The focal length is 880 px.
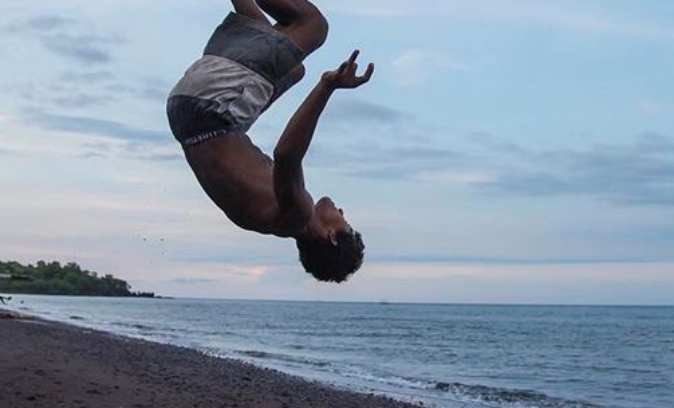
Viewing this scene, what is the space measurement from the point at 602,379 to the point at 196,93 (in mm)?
25414

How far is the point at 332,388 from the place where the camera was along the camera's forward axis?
17905mm

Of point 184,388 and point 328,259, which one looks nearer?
point 328,259

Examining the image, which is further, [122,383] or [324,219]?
[122,383]

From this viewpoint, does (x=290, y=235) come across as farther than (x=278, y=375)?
No

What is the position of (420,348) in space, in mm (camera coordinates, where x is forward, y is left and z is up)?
(40453, -3761, -6551)

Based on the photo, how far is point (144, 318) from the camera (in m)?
65.9

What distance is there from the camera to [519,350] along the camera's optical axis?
4110 cm

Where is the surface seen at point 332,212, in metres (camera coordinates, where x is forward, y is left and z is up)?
(4.71, 0.02, -0.05)

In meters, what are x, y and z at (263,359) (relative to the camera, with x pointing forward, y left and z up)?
(28.02, 2.35, -4.92)

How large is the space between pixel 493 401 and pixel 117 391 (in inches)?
402

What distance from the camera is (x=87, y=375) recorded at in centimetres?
1355

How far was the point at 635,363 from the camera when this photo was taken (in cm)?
3507

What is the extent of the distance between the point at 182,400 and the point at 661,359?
100 ft

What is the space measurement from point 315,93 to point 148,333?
3669 centimetres

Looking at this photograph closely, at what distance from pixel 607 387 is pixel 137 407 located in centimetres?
1757

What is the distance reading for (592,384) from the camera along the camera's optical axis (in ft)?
83.8

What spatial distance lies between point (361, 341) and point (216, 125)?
1628 inches

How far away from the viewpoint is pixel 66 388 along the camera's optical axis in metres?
11.7

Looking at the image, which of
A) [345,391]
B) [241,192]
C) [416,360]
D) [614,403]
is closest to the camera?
[241,192]

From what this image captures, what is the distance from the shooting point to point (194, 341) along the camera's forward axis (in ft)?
116

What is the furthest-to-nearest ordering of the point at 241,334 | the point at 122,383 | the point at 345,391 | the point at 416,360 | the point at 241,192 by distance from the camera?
1. the point at 241,334
2. the point at 416,360
3. the point at 345,391
4. the point at 122,383
5. the point at 241,192

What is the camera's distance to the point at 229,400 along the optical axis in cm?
1276
